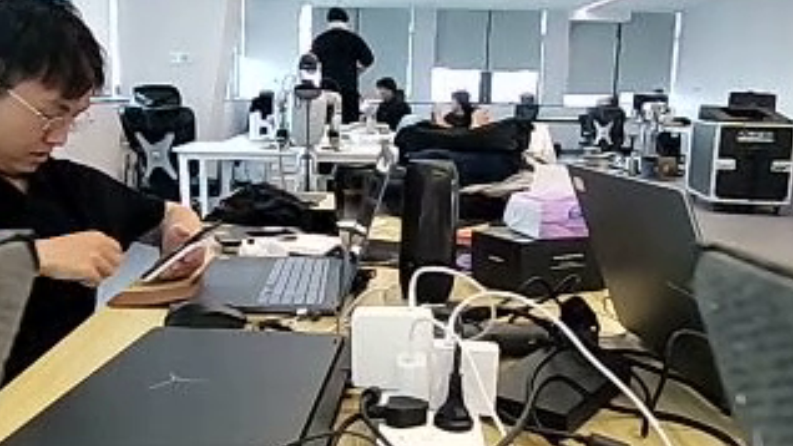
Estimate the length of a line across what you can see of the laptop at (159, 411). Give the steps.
Actual size ≈ 27.0 cm
Endpoints: (43, 411), (337, 411)
Size in the image = 337 - 43 = 294 px
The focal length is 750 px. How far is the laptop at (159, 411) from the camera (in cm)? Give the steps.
Depth = focal length * actual size / size in the image = 750 * 27.0 / 294 = 68.9 cm
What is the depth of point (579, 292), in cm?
126.2
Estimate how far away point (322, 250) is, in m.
1.488
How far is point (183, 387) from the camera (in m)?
0.751
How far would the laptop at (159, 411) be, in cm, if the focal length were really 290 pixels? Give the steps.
Depth = focal length * actual size / size in the image = 290 * 27.0 / 294 = 26.6 cm
